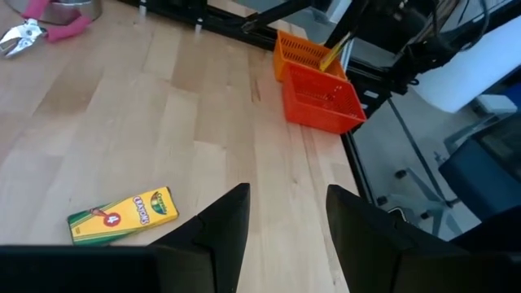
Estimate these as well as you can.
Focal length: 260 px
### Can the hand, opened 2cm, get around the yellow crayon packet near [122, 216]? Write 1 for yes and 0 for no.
0

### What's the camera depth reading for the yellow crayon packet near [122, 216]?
27.6cm

